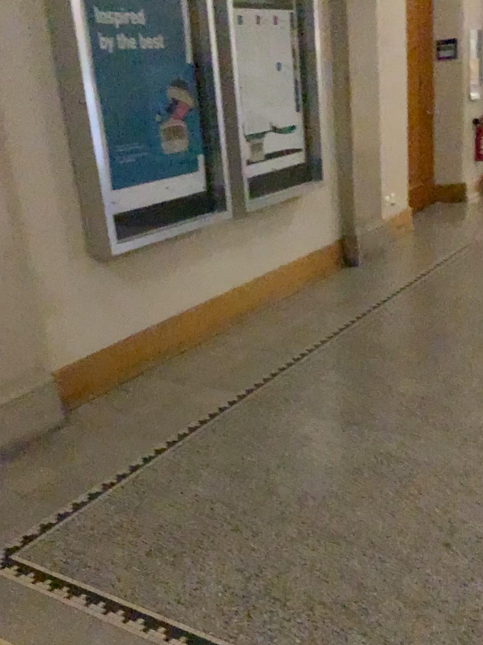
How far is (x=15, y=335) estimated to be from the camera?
3362 mm

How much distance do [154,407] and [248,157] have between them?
1972 millimetres

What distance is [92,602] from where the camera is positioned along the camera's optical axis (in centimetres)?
224

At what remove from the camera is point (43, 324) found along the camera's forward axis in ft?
11.8

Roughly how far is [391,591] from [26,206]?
2.34 m

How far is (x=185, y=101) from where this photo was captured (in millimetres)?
4269

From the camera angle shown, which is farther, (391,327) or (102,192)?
(391,327)

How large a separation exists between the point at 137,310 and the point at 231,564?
209cm

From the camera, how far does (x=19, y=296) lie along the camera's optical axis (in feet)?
11.1

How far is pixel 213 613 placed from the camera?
2.14m

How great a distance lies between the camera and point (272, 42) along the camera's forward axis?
5029mm

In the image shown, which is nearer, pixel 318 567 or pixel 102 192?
pixel 318 567

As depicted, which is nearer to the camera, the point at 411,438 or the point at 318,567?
the point at 318,567

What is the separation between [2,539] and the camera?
2622 millimetres

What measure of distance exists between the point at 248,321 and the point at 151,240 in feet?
3.50

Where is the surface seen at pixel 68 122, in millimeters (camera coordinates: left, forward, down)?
(836, 3585, -961)

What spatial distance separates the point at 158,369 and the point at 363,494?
1764 mm

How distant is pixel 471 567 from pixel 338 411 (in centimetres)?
124

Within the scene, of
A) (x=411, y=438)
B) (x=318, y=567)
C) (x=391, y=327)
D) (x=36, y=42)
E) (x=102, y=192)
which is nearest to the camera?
(x=318, y=567)

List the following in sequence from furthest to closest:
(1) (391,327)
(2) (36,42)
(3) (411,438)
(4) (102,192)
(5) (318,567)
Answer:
(1) (391,327)
(4) (102,192)
(2) (36,42)
(3) (411,438)
(5) (318,567)

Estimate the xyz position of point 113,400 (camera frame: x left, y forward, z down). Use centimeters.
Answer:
(66, 379, 40)

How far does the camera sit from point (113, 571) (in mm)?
2383

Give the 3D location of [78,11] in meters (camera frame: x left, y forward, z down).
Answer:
(0.75, 3.46, -1.43)
